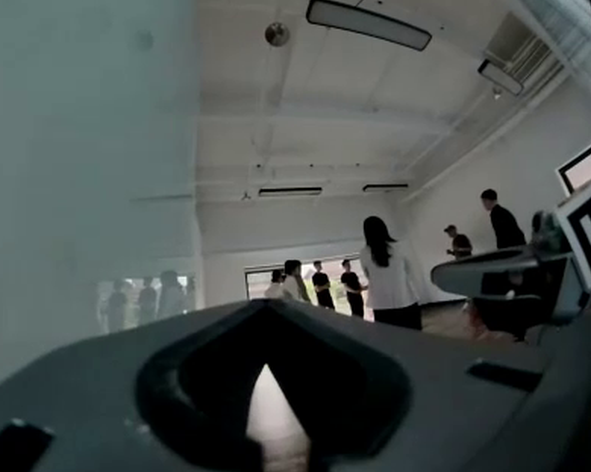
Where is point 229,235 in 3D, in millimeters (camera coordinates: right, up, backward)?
(-1437, -7, -4897)

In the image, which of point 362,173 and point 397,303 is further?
point 362,173

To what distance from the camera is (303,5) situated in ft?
5.301

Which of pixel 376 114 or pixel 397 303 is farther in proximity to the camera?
pixel 376 114

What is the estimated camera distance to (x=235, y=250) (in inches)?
192.60

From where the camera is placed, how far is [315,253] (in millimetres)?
5392

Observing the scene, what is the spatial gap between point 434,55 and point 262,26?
2454mm

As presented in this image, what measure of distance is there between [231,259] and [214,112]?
3.249 metres

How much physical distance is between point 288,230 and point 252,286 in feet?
5.043

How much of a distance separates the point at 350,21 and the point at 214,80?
1827mm

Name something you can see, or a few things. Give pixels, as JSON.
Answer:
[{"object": "pale frosted pane", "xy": [11, 103]}]

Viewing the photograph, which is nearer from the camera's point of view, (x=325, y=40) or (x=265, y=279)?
(x=325, y=40)

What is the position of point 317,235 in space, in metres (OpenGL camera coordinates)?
(0.522, 0.012, -5.468)

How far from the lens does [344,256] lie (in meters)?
5.599

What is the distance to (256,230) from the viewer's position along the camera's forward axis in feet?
16.671

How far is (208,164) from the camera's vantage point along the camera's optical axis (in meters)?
3.800

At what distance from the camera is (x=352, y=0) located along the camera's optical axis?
1.620m

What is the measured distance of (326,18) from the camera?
3.985ft
